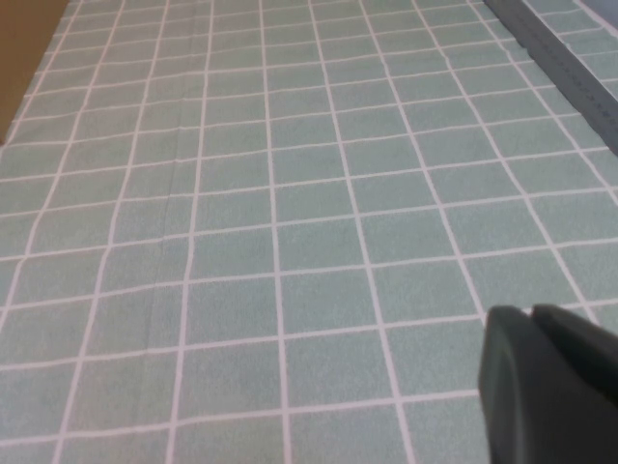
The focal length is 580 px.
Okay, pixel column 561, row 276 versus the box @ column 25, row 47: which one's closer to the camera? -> pixel column 561, row 276
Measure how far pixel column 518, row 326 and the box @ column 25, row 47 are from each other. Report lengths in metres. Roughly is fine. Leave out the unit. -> 0.55
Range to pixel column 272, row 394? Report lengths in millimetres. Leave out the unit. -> 261
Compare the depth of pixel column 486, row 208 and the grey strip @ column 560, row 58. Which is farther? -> grey strip @ column 560, row 58
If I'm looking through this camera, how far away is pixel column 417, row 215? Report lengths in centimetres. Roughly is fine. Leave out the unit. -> 34
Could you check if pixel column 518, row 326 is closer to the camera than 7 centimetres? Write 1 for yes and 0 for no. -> 0
